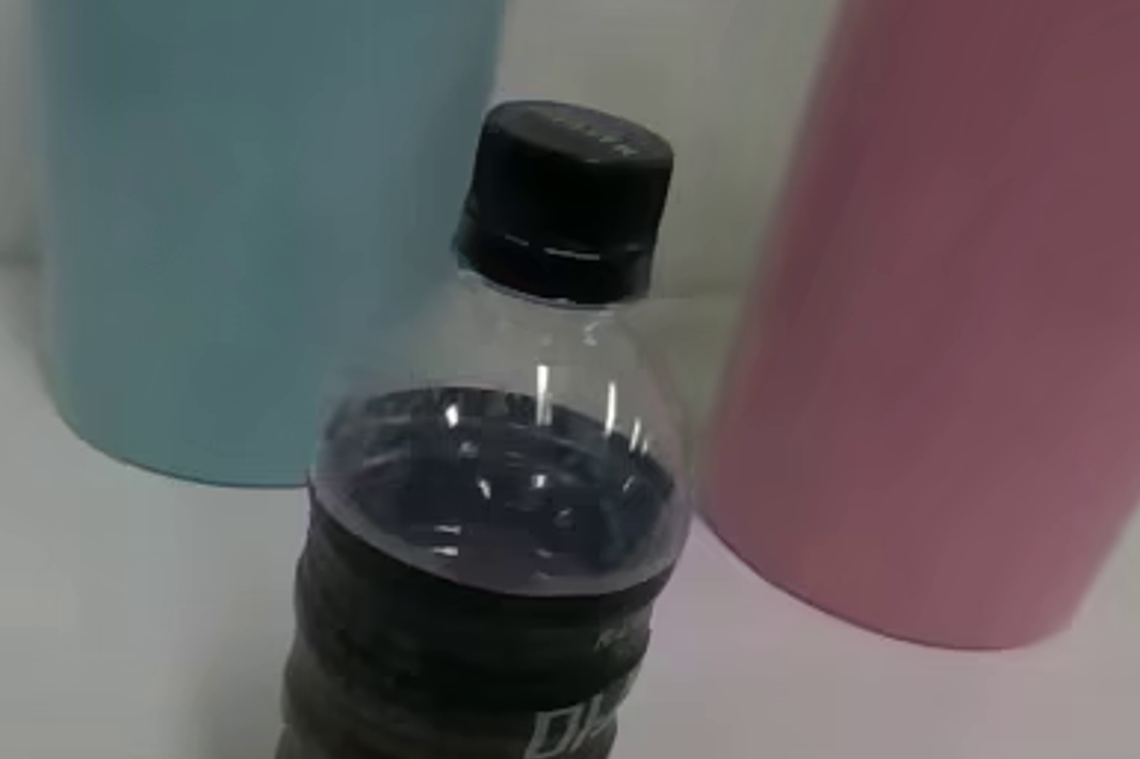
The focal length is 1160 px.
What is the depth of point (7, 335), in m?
0.479
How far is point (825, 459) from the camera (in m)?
0.380
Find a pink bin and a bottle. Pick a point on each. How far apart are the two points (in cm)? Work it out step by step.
Pink bin: pixel (952, 347), depth ≈ 34.1 cm
Bottle: pixel (479, 571), depth ≈ 18.3 cm
Gap in the image plane ≈ 15.6 cm
Depth gap = 34.1 - 18.3 = 15.8 cm
Total distance = √(gap in the image plane² + depth gap²) = √(15.6² + 15.8²) = 22.2 cm
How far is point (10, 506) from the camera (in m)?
0.382
